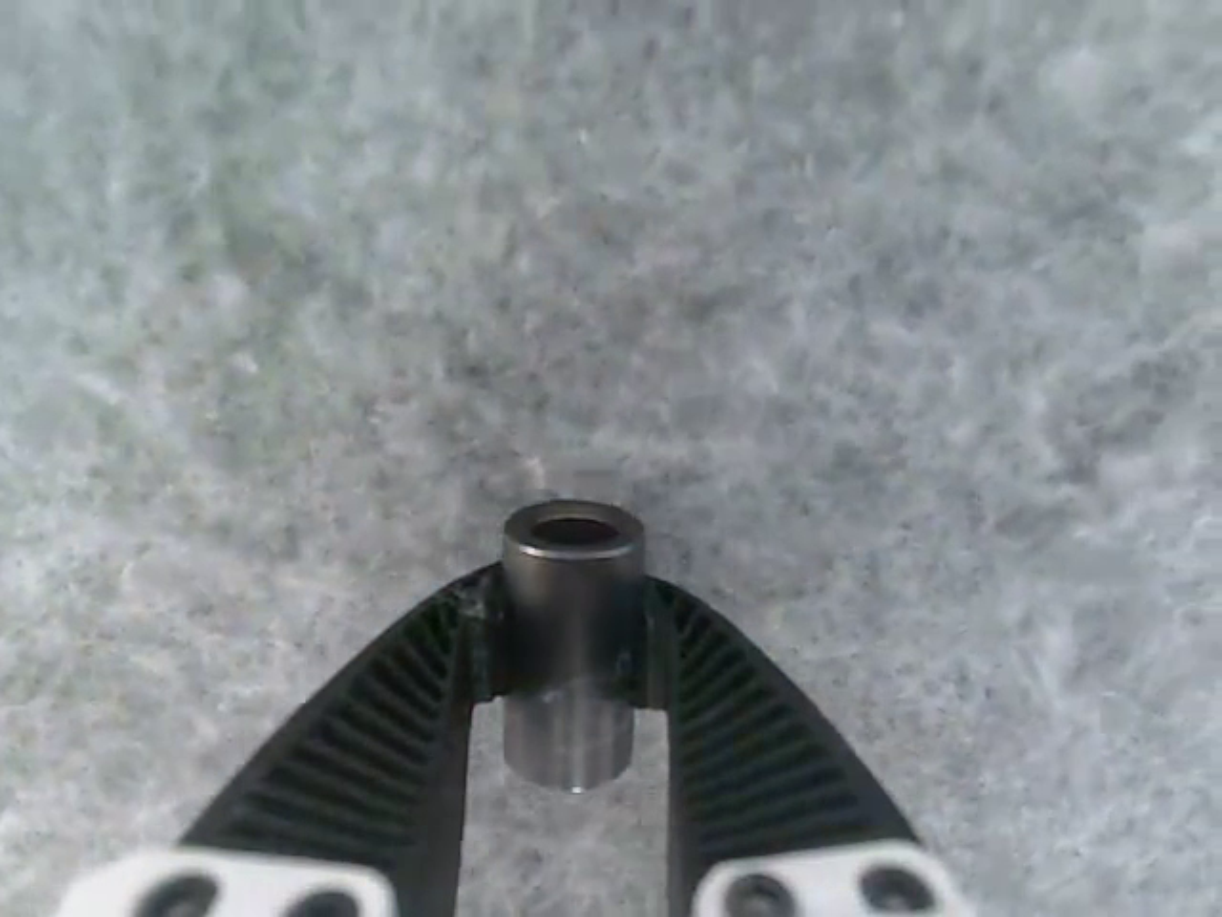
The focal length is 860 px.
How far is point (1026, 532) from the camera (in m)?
0.13
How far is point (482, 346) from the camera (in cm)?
12.0
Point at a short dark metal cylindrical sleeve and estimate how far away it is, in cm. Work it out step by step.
Pixel: (575, 553)
Endpoints: (573, 501), (573, 789)
Apparent size = 789 - 501 = 288 px
Physical size: about 3.9 cm
Distance = focal length * physical size / apparent size = 860 * 3.9 / 288 = 11.6 cm
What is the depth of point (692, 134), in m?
0.11
